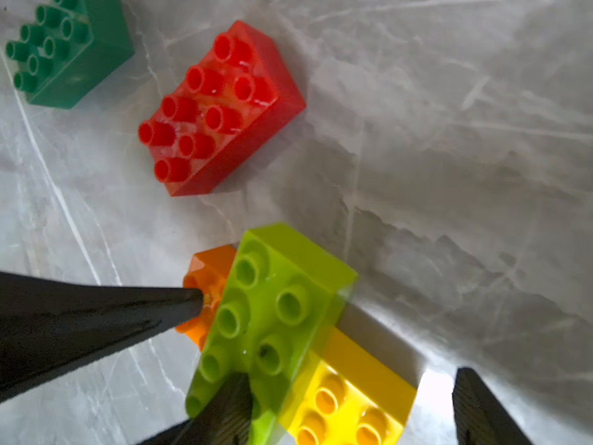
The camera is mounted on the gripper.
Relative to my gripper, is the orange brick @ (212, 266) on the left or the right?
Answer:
left
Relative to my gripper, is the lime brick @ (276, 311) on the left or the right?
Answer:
left
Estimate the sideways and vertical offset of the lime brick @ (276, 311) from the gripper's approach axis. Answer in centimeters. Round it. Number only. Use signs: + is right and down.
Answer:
[-2, -2]
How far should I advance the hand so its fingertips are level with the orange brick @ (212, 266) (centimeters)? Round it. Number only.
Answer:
4
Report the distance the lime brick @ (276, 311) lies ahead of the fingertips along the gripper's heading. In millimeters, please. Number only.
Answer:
7
